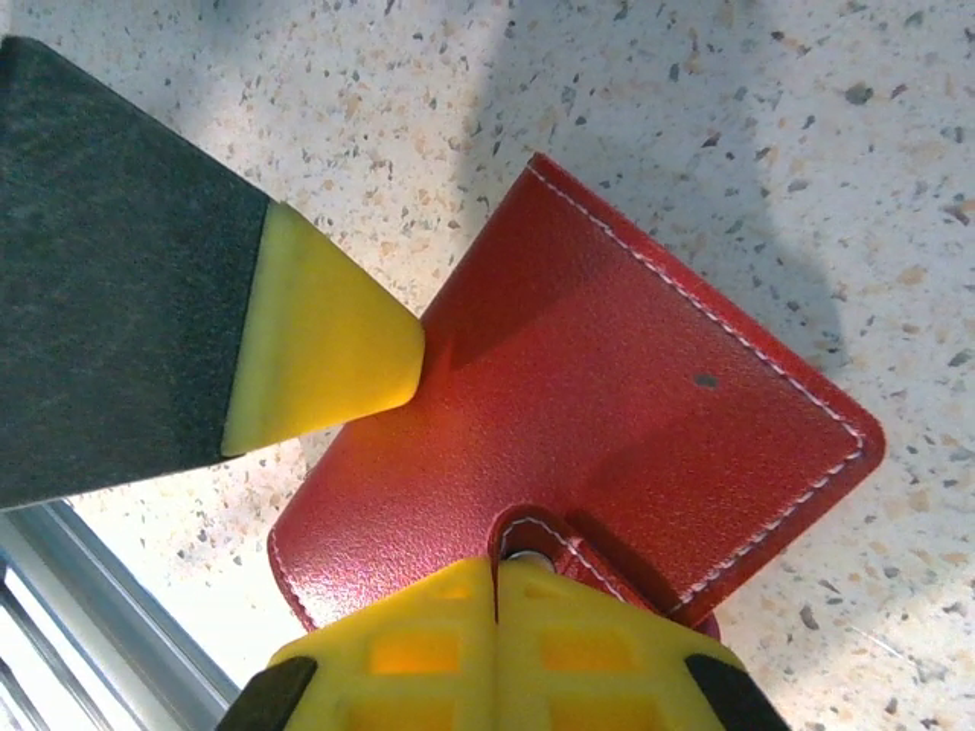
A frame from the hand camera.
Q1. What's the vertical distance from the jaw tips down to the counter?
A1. About 1.3 inches

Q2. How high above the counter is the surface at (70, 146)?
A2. About 3.0 inches

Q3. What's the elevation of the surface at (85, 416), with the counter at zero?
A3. About 2.9 inches

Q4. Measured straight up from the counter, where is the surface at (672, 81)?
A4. About 0.0 inches

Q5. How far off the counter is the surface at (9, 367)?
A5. About 3.2 inches

